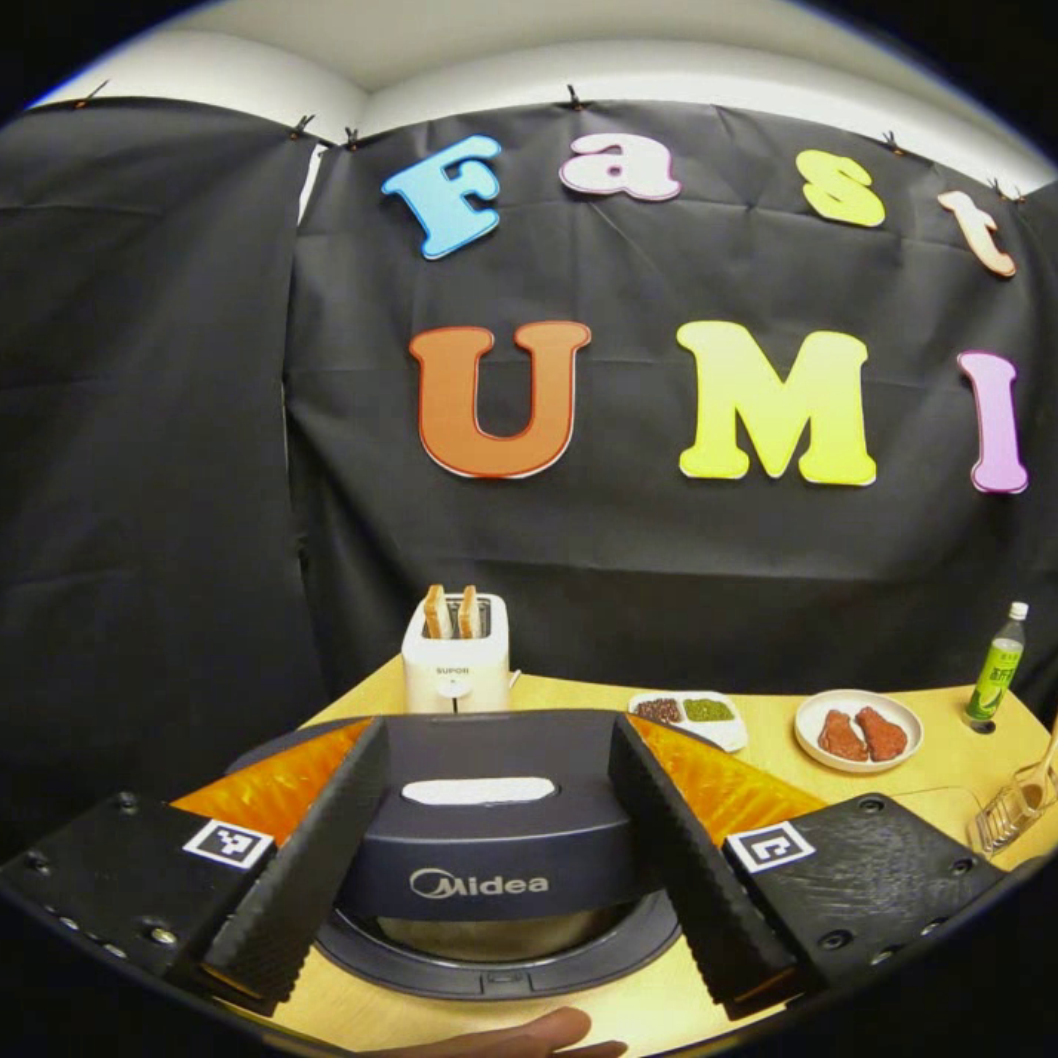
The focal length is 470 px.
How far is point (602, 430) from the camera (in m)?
0.701
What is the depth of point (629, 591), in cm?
72.7
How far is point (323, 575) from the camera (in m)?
0.872
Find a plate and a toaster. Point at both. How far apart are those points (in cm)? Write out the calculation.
Plate: pixel (858, 731), depth ≈ 45.6 cm
Toaster: pixel (457, 654), depth ≈ 48.3 cm
Offset across the image ≈ 54.2 cm
Depth offset = 48.3 − 45.6 = 2.7 cm
Straight-line distance = √(offset across the image² + depth offset²) = √(54.2² + 2.7²) = 54.3 cm
